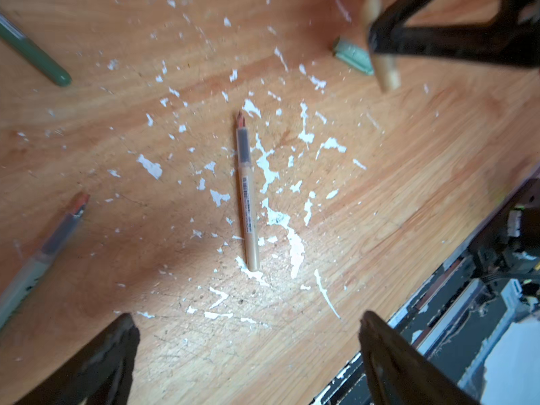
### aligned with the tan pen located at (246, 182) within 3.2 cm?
yes

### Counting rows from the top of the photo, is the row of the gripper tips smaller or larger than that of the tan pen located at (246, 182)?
The row number is larger for the gripper tips.

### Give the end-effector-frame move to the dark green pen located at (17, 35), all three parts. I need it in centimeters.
13.9 cm left, 10.7 cm up and 10.8 cm forward from the fingertips.

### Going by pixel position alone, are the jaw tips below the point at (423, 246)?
Yes.

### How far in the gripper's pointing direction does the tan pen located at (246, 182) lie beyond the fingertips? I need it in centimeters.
10.8 cm in the pointing direction.

